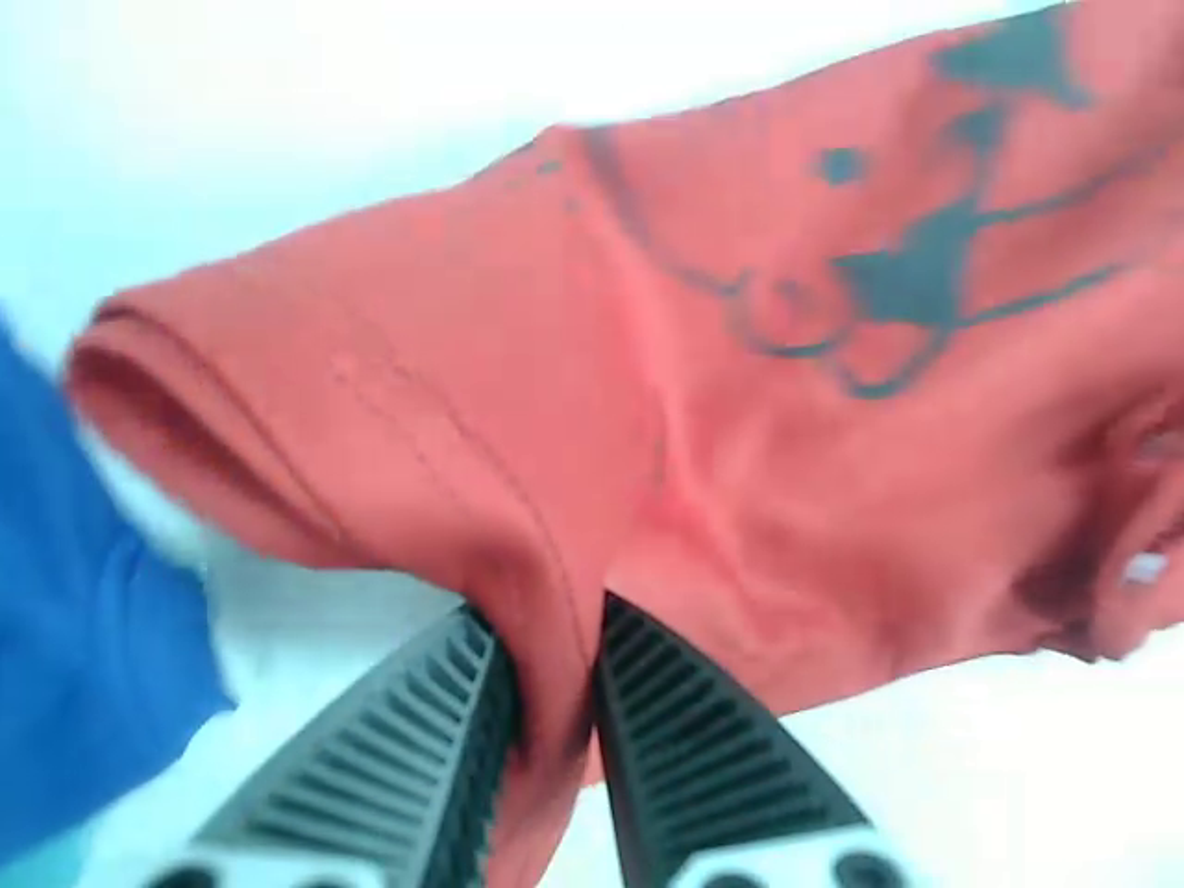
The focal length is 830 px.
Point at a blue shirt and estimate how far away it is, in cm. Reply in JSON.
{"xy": [76, 631], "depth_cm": 18.4}
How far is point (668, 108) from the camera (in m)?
0.185
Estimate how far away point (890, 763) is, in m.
0.213
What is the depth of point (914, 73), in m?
0.161
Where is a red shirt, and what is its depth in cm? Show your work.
Location: (740, 406)
Endpoints: (599, 128), (819, 703)
Span in the image = sqrt((819 - 599)^2 + (703 - 128)^2) = 616 px
True span: about 13.2 cm
Depth = focal length * true span / span in the image = 830 * 13.2 / 616 = 17.8 cm
